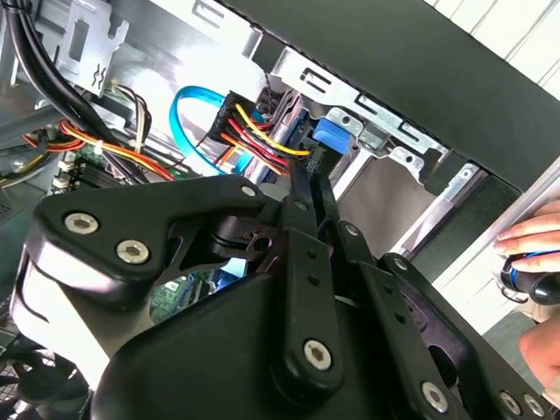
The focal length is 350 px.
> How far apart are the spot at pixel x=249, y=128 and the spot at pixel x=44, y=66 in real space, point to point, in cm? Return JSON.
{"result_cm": 11.6}
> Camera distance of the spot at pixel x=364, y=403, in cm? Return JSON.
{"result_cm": 6.7}
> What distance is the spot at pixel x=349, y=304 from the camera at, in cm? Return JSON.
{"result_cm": 9.4}
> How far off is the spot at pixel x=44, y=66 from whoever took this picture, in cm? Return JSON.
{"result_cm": 17.9}
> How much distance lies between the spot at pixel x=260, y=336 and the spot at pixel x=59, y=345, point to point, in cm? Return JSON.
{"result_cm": 4.4}
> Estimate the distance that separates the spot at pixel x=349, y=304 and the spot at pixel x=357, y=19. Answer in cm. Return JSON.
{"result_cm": 9.7}
